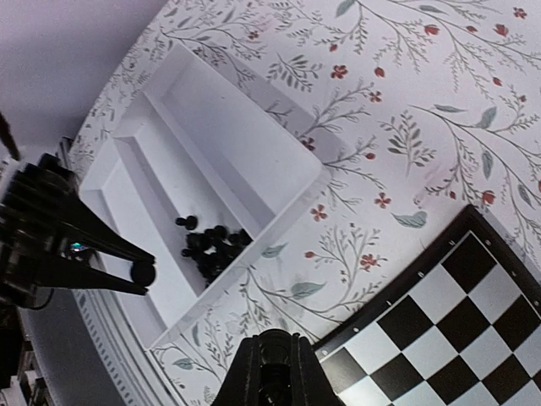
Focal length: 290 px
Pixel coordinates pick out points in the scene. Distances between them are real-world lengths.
The straight-line distance between pixel <193, 383> and pixel <404, 233> is 0.270 meters.
The estimated distance from pixel <40, 127> to pixel <297, 340> is 0.655 meters.
Ranking pixel <193, 383> and pixel <297, 340> by depth, the farther comes out as pixel <193, 383>.
The z-distance from the camera to pixel <392, 168> is 0.219 meters.
Relative to pixel <155, 291>, pixel <40, 127> is further back by 0.148 meters.
A straight line from pixel <362, 98> to pixel <392, 168> would be 0.070 meters long.
